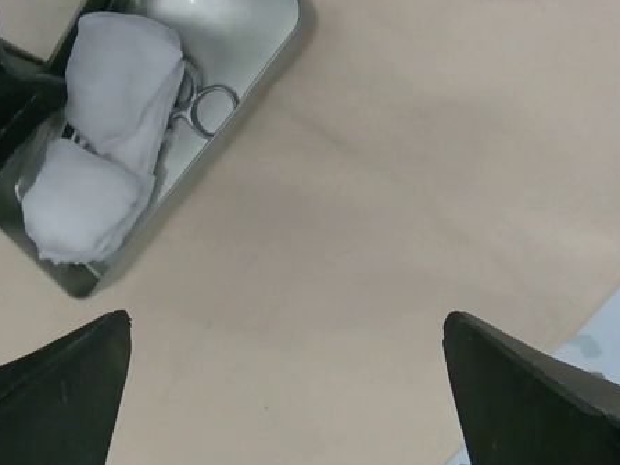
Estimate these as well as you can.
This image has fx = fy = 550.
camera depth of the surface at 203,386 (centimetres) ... 33.1
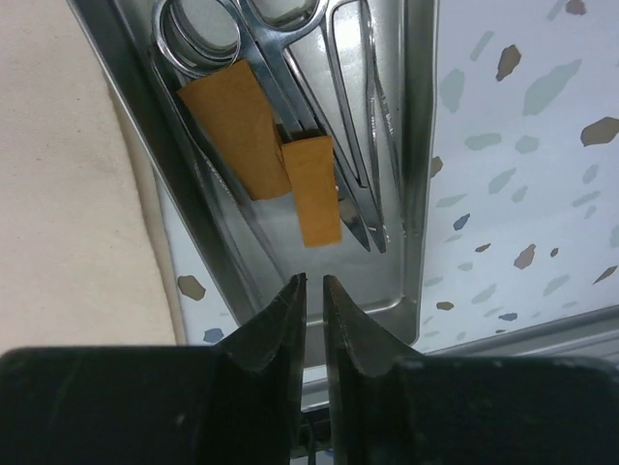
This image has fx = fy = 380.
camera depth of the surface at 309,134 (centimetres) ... 14.4
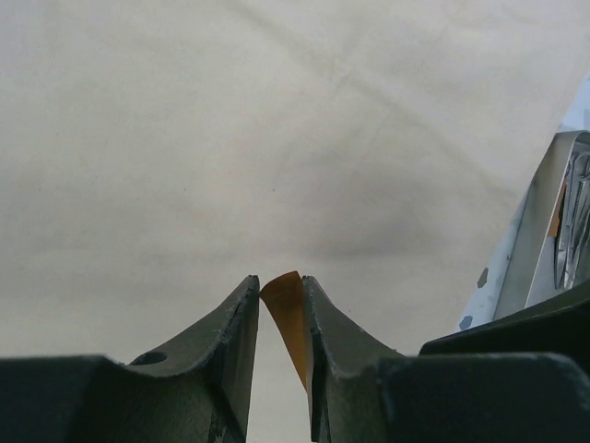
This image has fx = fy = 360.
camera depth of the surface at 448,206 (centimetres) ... 30.8
